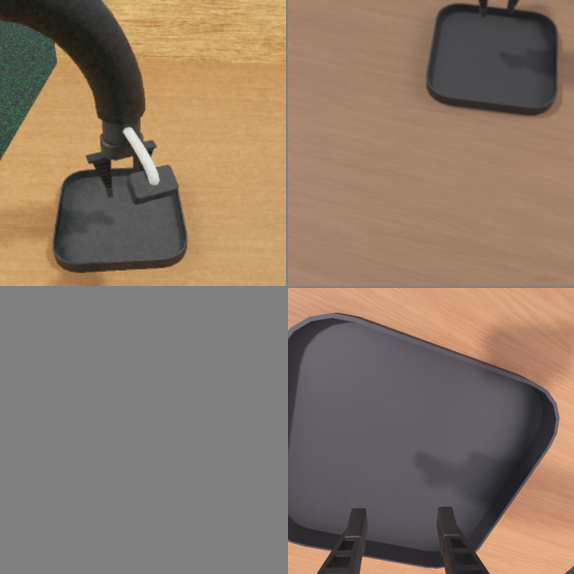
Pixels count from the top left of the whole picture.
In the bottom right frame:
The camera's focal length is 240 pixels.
sideways move needed to align with the tray?
Answer: left: 7 mm
Would the tray remain out ahead of the end effector after it moves 67 mm forward? Write 1 for yes and 0 for no.
Answer: 1
